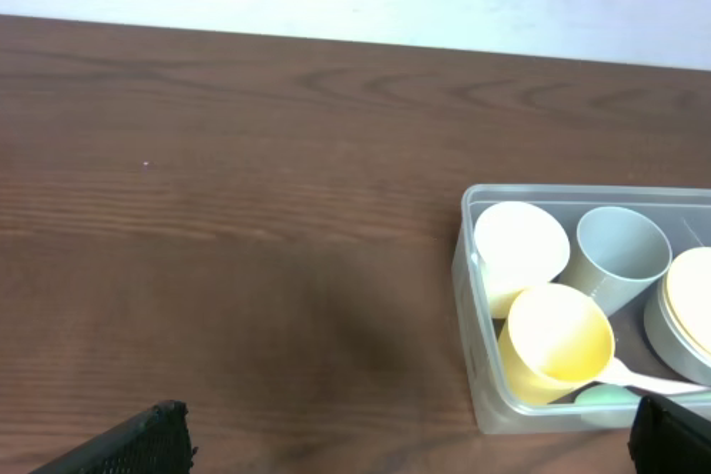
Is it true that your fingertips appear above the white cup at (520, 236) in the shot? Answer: no
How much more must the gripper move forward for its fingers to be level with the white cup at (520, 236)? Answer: 27.2 cm
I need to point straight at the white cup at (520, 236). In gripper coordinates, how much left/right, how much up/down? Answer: right by 9.5 cm / down by 7.6 cm
